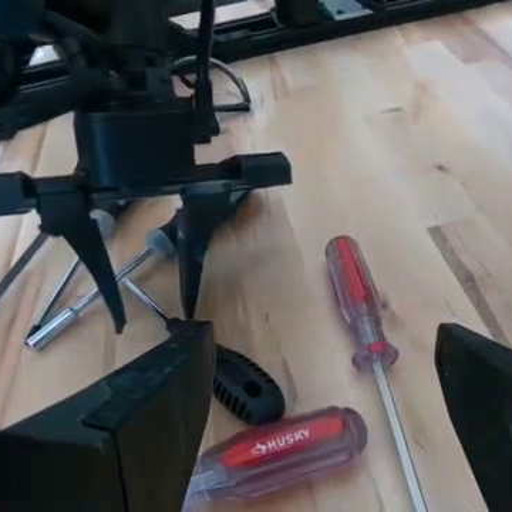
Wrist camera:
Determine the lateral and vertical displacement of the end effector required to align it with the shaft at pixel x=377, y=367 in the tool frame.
1.6 inches right and 3.4 inches down, then it's aligned.
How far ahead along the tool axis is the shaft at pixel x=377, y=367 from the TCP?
4.6 inches in the pointing direction.
